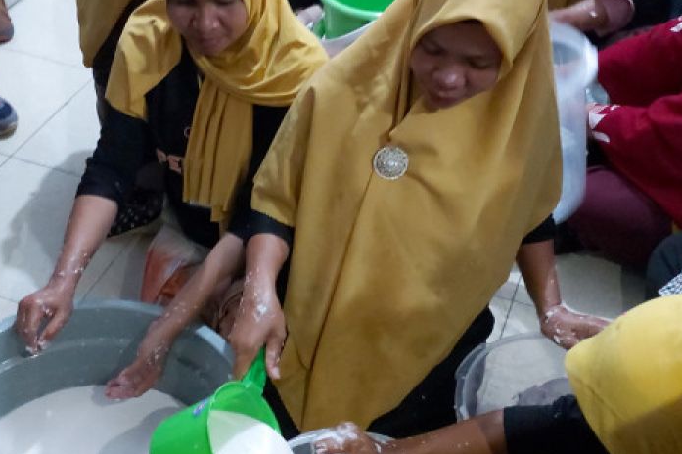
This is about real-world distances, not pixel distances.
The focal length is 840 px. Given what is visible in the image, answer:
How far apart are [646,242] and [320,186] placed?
884 millimetres

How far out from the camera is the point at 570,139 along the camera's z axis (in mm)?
1721

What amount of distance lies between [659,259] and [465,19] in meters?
0.86

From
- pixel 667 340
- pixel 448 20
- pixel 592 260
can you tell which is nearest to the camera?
pixel 667 340

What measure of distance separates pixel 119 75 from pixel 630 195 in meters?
1.08

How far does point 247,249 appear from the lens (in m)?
1.28

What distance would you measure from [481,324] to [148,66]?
0.72 m

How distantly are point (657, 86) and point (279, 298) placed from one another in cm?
103

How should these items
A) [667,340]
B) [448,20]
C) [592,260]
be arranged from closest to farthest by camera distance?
1. [667,340]
2. [448,20]
3. [592,260]

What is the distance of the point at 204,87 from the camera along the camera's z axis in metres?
1.37

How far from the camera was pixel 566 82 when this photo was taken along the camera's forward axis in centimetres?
177

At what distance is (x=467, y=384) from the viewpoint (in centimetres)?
142

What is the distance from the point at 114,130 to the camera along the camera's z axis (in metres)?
1.41

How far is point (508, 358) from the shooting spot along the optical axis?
1548 millimetres

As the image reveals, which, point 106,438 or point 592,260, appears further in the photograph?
point 592,260

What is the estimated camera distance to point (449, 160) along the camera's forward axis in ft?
3.88

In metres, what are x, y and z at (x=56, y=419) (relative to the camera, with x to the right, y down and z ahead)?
(-0.49, 0.33, 1.42)

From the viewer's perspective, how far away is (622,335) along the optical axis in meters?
0.89

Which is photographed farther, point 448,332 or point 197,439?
point 448,332

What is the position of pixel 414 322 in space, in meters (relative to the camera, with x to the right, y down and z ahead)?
(0.11, 0.14, 1.28)

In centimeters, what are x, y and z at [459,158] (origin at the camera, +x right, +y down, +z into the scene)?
(17, -10, 119)

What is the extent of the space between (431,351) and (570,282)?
643 mm
